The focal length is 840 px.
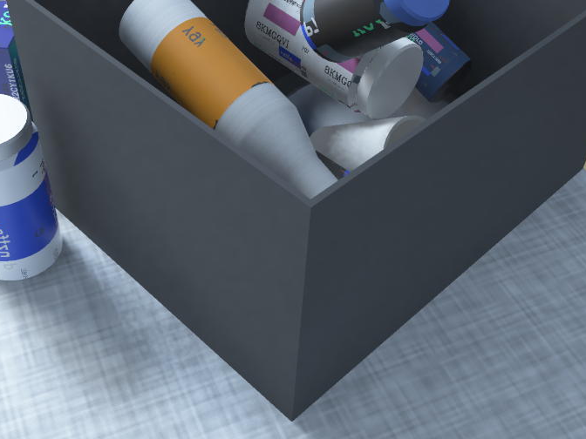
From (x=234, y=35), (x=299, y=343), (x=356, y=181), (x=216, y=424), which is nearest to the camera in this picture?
(x=356, y=181)

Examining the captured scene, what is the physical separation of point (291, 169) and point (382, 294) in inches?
4.36

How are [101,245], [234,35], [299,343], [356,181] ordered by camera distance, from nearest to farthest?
1. [356,181]
2. [299,343]
3. [101,245]
4. [234,35]

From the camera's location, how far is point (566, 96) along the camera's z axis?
0.65m

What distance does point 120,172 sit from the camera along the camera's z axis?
1.968 ft

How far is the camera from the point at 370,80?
660mm

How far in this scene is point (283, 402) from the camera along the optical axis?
59.6 cm

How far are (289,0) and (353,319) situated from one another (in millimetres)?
283

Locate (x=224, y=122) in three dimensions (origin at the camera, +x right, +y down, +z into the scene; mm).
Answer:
(-48, -68, 587)

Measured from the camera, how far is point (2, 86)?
0.72 metres

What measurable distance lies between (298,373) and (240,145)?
0.531 feet

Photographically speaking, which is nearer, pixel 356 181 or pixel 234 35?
pixel 356 181

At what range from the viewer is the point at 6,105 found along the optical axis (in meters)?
0.61

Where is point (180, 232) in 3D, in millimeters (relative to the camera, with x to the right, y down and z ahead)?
(-77, 9, 577)

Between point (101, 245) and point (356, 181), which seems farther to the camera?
point (101, 245)

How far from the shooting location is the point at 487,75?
0.83 m

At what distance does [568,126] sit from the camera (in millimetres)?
702

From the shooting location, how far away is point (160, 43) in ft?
1.99

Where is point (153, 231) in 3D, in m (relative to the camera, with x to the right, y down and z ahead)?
(-0.102, 0.009, 0.611)

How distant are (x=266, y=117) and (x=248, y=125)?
14mm

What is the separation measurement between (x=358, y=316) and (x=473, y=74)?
36.2 centimetres

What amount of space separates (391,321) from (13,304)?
29.9 centimetres
